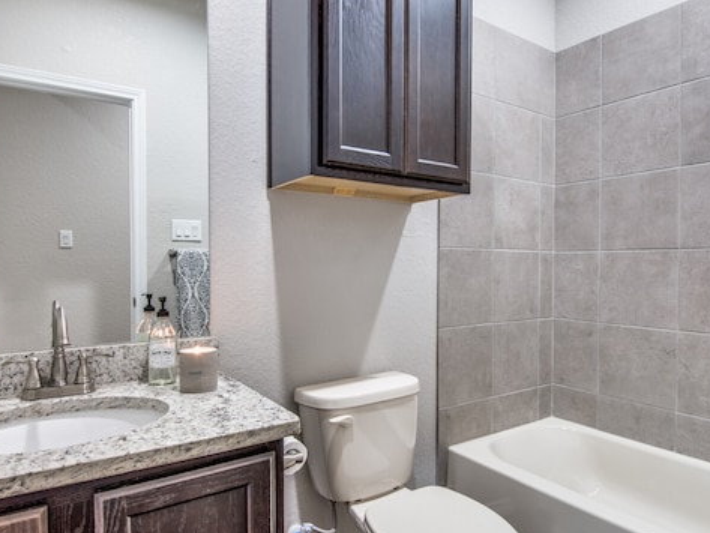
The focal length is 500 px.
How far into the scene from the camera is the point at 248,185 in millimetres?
1545

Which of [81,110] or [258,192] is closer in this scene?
[81,110]

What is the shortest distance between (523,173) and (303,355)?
131 cm

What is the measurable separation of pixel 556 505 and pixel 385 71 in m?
1.44

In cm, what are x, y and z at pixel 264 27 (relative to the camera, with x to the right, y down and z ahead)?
(-28, -75, 156)

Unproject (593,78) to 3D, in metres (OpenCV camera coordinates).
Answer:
(1.07, -0.84, 2.20)

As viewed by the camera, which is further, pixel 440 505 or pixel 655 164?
pixel 655 164

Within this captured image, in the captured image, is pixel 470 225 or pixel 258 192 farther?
pixel 470 225

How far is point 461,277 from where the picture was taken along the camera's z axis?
205 cm

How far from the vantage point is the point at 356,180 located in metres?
1.42

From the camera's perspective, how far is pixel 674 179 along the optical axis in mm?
1909

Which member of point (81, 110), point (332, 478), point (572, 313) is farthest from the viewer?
point (572, 313)

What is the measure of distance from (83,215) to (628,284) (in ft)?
6.60

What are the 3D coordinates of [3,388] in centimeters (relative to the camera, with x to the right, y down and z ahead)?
(-85, 29, 123)

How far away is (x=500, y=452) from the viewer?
203 centimetres

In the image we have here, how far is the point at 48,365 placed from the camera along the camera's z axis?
4.19ft

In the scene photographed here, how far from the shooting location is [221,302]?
1514mm

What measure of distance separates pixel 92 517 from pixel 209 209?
0.86m

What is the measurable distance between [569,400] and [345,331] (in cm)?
123

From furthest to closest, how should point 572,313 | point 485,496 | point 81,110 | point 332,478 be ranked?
1. point 572,313
2. point 485,496
3. point 332,478
4. point 81,110

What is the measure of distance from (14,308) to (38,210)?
0.25 metres

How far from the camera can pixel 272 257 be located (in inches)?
62.9

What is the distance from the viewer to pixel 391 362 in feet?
6.14
